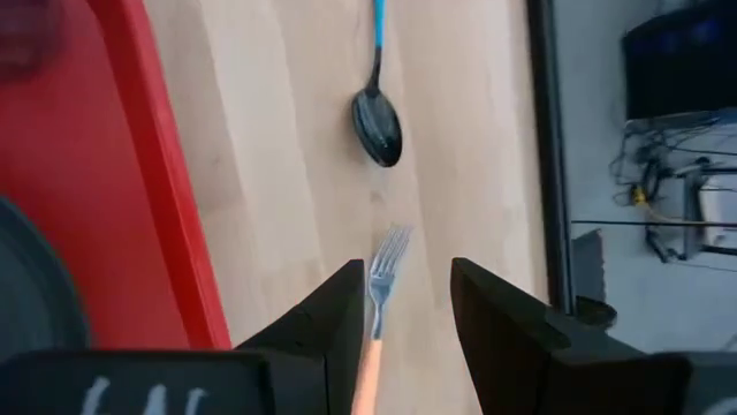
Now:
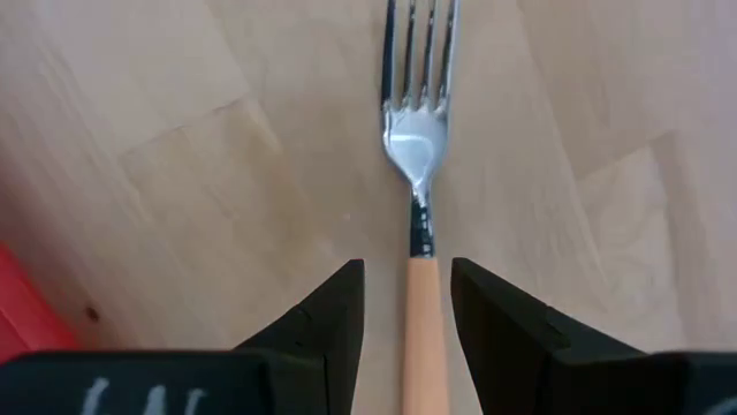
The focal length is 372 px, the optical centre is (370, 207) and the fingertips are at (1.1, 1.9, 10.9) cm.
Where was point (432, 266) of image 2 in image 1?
[378, 344]
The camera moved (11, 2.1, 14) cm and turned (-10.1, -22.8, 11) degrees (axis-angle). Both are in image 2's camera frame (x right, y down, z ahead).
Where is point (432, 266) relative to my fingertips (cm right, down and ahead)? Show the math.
Match in image 1: (378, 344)
Lens distortion: small
Corrected for the turn = (378, 344) rotated by (10.1, 22.8, -11) degrees = (553, 264)
Disparity in x = 553 - 432 = 121 px
Pixels from centre = 553 - 370 = 183 px
Depth = (focal length * move right - pixels from centre * move ahead) / disparity = (372 * 11 - 183 * 14) / 121 = (4092 - 2562) / 121 = 1530 / 121 = 12.6 cm
Right of the camera = (x - centre x) * depth / focal length = (432 - 370) * 12.6 / 372 = 2.1 cm
Down from the camera = (y - centre y) * depth / focal length = (266 - 207) * 12.6 / 372 = 2.0 cm
Offset = (right, down, depth) - fingertips = (2.1, 2.0, 12.6) - (1.1, 1.9, 10.9) = (1.0, 0.1, 1.7) cm
Between the fingers? no
